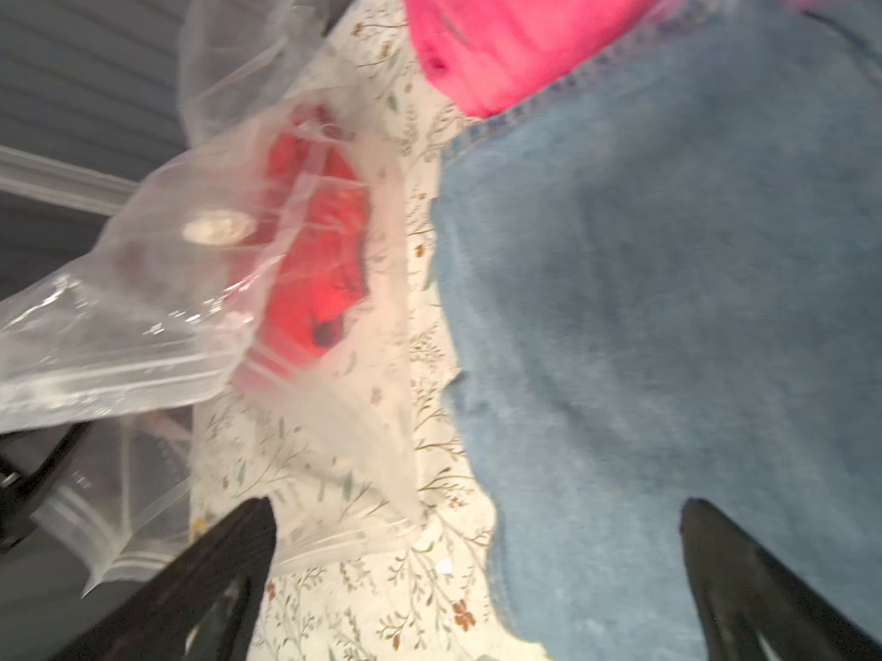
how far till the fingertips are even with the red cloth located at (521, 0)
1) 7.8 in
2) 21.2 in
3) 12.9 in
1
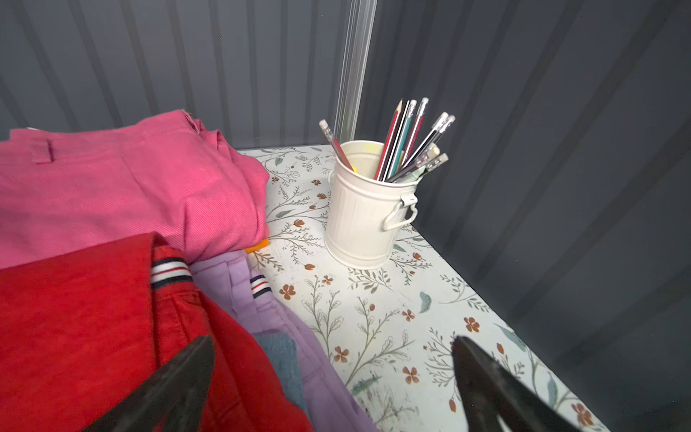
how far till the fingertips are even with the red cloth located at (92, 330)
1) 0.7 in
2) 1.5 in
1
